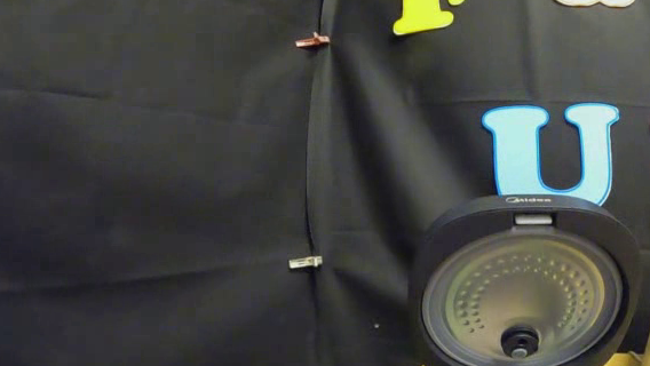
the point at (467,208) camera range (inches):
11.5
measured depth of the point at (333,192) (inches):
42.3
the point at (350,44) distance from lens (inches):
42.2
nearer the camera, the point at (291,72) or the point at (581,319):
point at (581,319)
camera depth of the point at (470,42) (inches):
33.7
